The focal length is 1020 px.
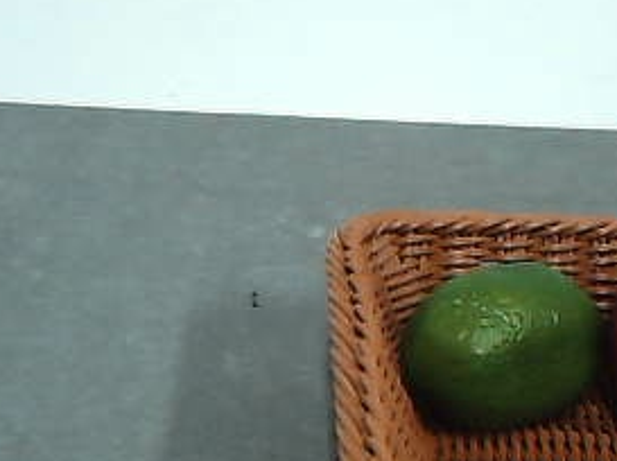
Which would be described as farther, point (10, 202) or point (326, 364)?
point (10, 202)

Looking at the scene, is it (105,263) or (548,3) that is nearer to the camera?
(105,263)

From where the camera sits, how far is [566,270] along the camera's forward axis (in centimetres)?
41.1

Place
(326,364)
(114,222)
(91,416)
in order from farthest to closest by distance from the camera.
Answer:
1. (114,222)
2. (326,364)
3. (91,416)

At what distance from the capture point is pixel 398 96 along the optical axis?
0.74 metres

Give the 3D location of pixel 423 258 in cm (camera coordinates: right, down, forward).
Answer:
(4.6, 1.1, 40.9)

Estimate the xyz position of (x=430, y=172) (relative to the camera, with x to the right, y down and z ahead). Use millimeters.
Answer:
(77, -37, 651)

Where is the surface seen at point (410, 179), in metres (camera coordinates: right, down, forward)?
(0.063, -0.031, 0.637)

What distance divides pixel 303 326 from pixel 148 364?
0.07 m

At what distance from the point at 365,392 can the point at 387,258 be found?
12.0 cm

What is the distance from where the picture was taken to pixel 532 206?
603 millimetres

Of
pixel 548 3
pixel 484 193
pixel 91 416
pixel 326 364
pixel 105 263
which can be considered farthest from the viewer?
pixel 548 3

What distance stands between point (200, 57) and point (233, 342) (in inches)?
13.30

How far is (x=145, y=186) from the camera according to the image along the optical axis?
61.1 cm

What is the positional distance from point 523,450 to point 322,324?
0.434 ft

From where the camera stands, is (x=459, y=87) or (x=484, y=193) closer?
(x=484, y=193)

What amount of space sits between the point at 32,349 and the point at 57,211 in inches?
5.88

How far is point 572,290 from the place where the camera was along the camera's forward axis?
0.36 metres

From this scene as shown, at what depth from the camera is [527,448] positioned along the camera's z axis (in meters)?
0.35

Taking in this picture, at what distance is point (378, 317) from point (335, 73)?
413mm

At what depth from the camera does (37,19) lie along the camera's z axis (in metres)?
0.72

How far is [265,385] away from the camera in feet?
1.35

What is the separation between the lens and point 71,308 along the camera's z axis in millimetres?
467
